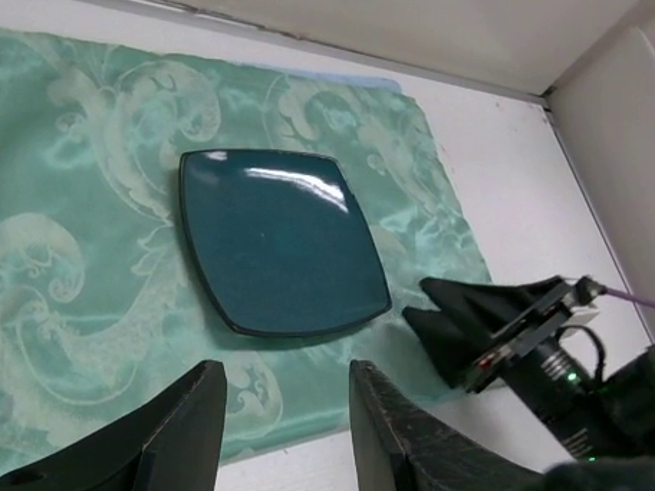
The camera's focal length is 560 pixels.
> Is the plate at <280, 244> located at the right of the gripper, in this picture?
Nope
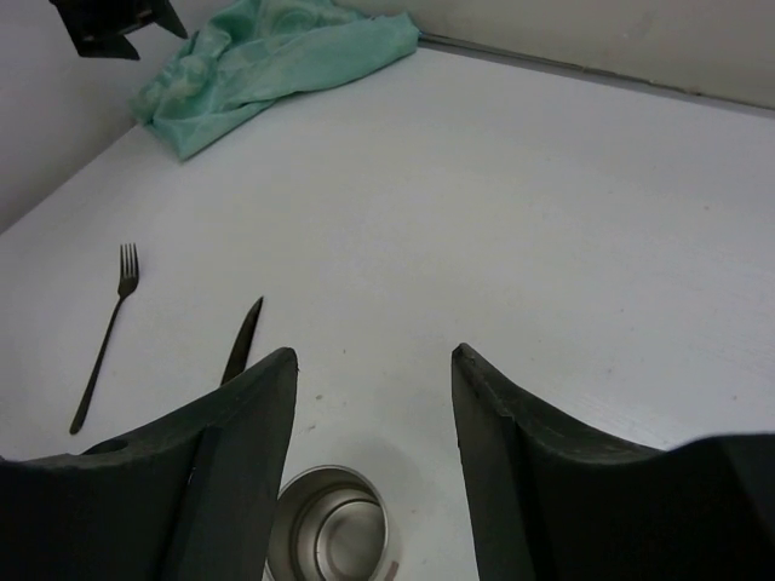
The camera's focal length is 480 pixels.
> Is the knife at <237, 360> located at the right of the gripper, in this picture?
Nope
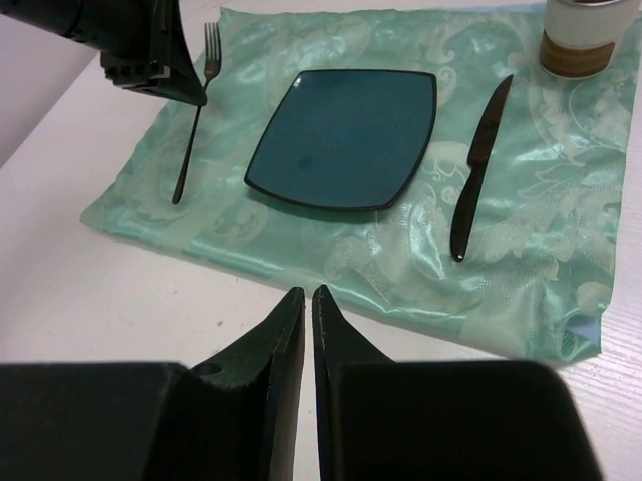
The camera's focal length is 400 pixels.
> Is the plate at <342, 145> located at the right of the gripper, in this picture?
Yep
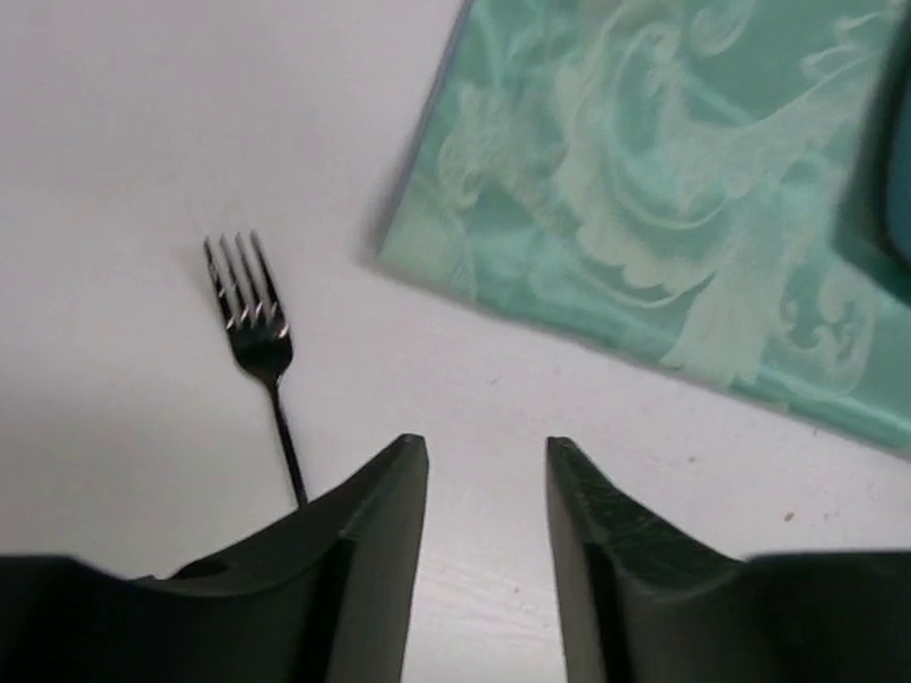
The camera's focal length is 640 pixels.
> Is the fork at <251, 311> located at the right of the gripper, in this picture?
Nope
